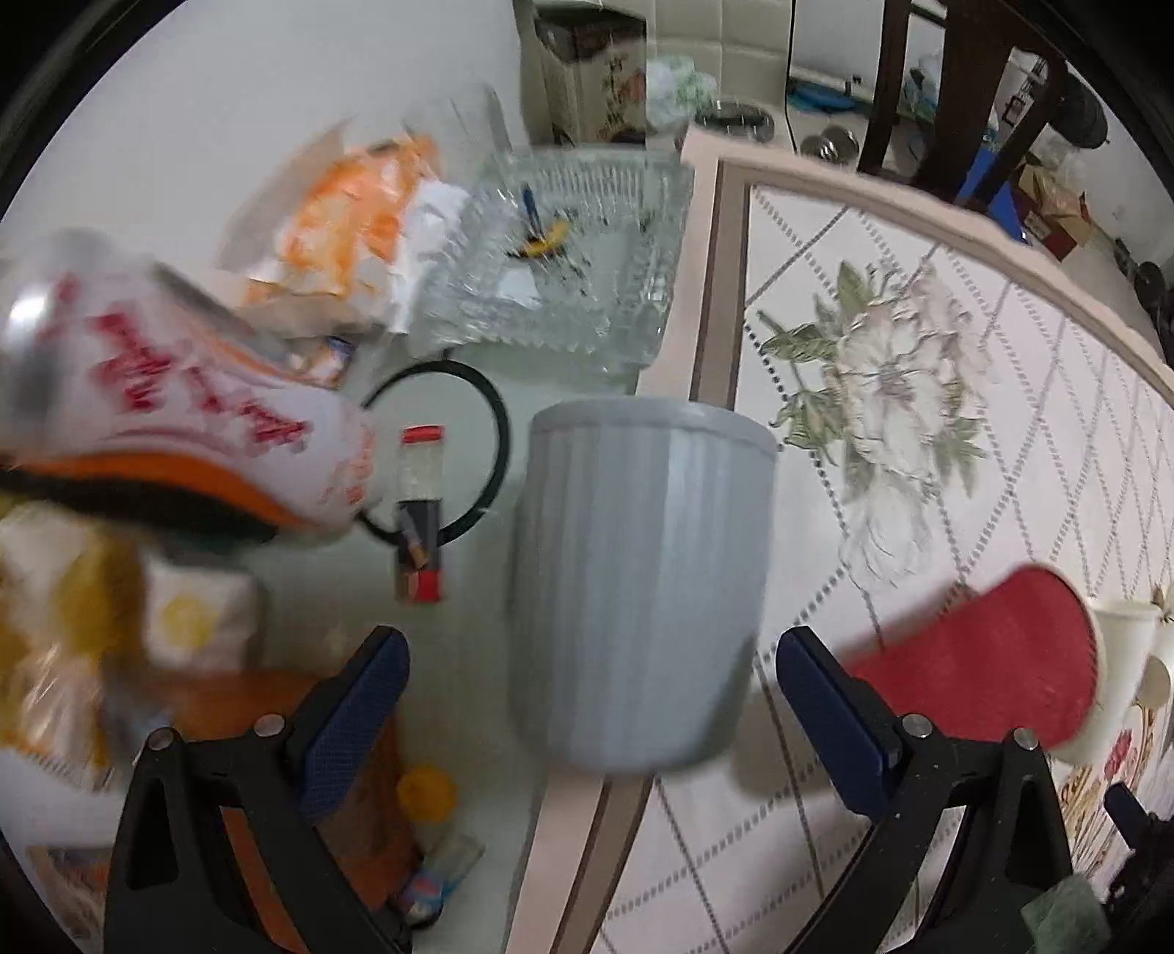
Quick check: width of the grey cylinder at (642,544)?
About 7.6 centimetres, judging by the image.

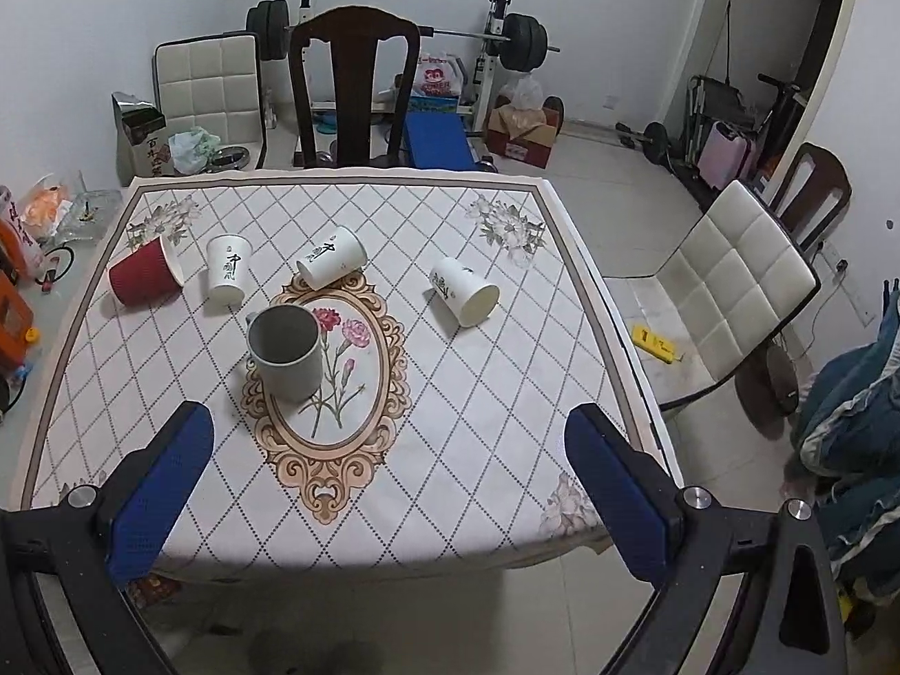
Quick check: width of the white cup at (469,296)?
About 6.1 centimetres, judging by the image.

